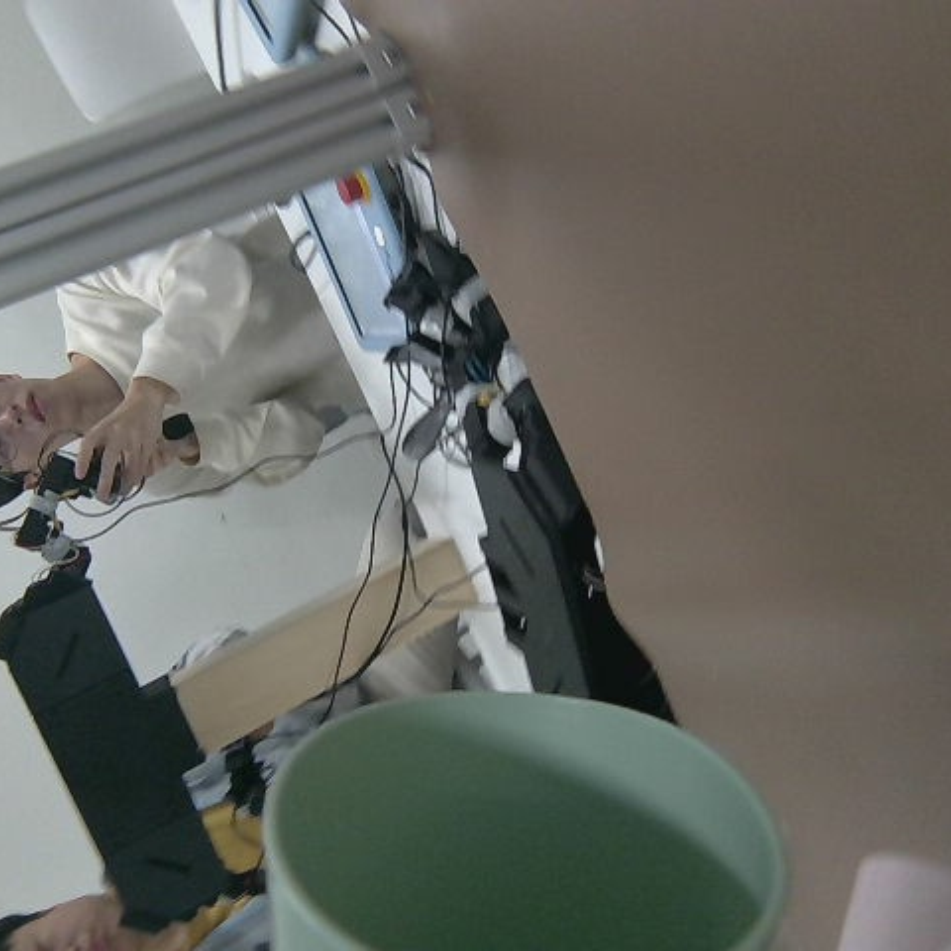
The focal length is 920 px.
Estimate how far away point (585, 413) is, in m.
0.543
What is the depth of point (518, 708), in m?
0.167
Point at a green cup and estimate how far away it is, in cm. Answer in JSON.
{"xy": [444, 821], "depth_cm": 17.1}
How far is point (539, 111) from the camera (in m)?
0.457
